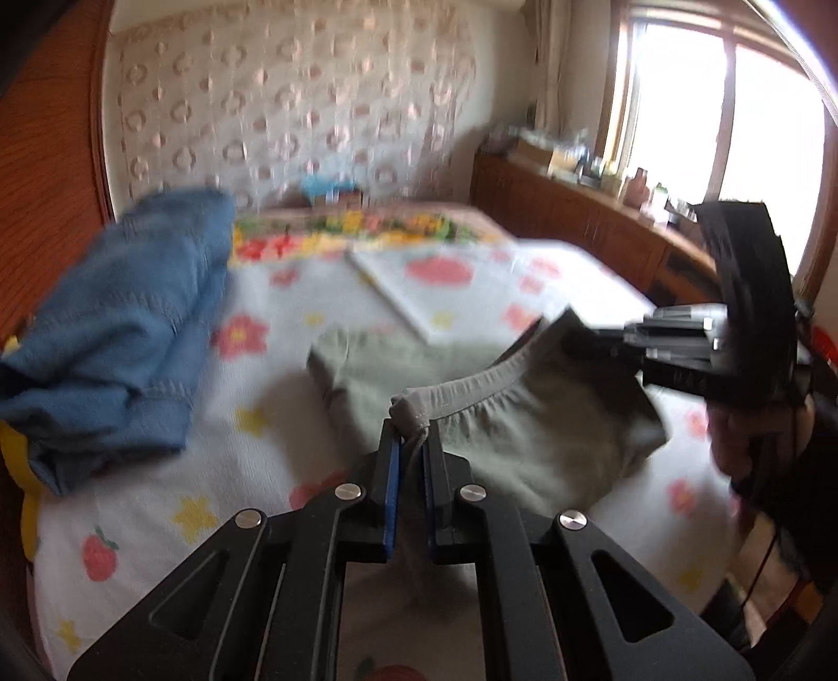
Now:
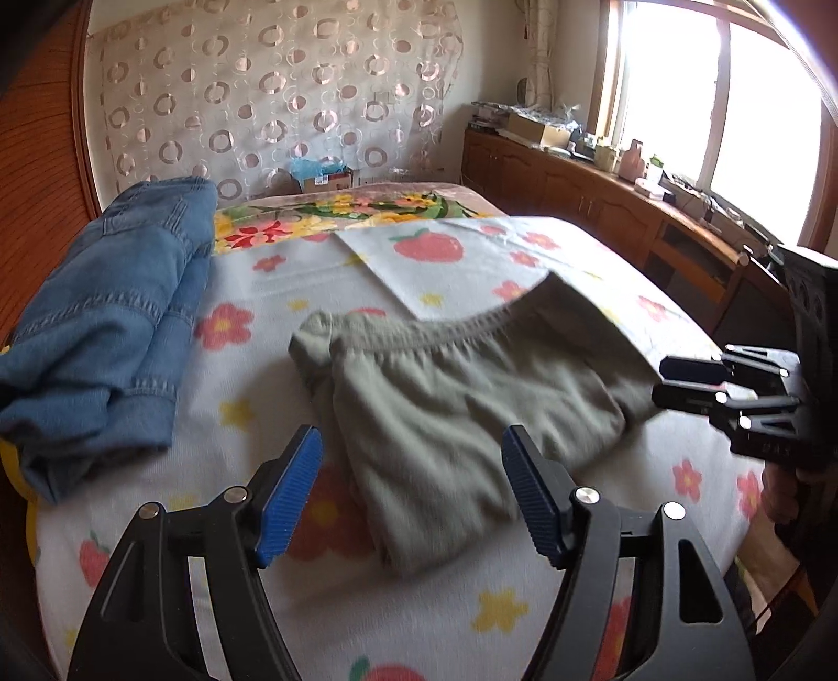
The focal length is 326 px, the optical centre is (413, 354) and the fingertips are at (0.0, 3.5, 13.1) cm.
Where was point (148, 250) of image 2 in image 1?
[171, 256]
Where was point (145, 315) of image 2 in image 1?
[166, 318]
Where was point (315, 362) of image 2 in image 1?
[332, 376]
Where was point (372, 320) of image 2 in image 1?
[386, 338]
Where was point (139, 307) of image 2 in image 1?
[160, 310]
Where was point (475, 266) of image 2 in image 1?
[484, 290]
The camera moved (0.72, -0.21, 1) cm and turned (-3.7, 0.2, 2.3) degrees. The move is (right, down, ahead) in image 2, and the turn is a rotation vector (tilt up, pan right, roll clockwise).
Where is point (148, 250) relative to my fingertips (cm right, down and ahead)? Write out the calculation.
In image 1: (171, 256)
Lens distortion: too large to triangulate
Estimated depth ≈ 15.4 cm
Right of the camera ≈ -17.5 cm
Down from the camera ≈ -6.9 cm
From the fingertips = (right, down, depth) - fingertips = (-17.5, -6.9, 15.4) - (0.0, 3.5, 13.1) = (-17.5, -10.4, 2.3) cm
Would the fingertips close on that exact spot? no
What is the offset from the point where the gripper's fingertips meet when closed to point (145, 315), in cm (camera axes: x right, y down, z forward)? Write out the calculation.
In image 1: (166, 318)
Lens distortion: too large to triangulate
Estimated depth ≈ 14.6 cm
Right of the camera ≈ -16.1 cm
Down from the camera ≈ -2.4 cm
From the fingertips = (right, down, depth) - fingertips = (-16.1, -2.4, 14.6) - (0.0, 3.5, 13.1) = (-16.1, -5.9, 1.5) cm
Would the fingertips close on that exact spot? no
